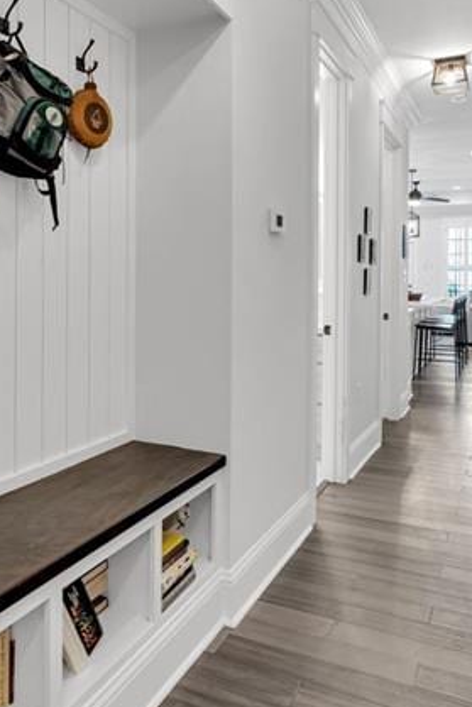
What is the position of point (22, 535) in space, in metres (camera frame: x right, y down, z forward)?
(-0.50, 0.42, 1.48)

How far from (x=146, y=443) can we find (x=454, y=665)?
3.91 ft

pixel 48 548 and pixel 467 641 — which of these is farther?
pixel 467 641

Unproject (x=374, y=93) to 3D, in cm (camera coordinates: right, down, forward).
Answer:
(97, -184, 429)

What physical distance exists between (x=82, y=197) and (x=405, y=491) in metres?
2.60

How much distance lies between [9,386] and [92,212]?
0.64m

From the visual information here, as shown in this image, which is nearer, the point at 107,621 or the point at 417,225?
the point at 107,621

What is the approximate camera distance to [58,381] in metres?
1.89

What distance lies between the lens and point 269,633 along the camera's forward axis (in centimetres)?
222

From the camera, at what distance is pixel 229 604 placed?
7.34 feet

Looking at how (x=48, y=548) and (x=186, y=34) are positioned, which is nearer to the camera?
(x=48, y=548)

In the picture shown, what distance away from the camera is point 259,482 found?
2.46 metres

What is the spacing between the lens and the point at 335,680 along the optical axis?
2.00 metres

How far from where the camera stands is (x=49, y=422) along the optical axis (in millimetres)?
1864

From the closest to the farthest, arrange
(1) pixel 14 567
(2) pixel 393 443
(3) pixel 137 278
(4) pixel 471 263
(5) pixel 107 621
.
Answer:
(1) pixel 14 567
(5) pixel 107 621
(3) pixel 137 278
(2) pixel 393 443
(4) pixel 471 263

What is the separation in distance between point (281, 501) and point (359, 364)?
5.01 ft

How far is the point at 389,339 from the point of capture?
5141 mm

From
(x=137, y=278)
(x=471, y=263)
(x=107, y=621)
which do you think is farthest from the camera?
(x=471, y=263)

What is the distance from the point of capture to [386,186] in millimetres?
5064

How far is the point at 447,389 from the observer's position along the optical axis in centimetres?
702

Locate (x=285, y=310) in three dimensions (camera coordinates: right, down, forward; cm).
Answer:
(20, -19, 262)

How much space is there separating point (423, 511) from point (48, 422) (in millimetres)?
2237

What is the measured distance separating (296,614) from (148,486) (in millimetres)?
868
